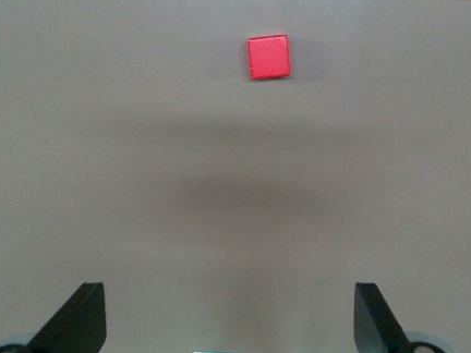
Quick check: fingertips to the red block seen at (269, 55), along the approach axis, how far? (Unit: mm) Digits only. 370
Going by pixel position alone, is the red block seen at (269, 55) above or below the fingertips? above
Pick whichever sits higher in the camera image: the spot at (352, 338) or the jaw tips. the jaw tips
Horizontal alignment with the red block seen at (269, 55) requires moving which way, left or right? right
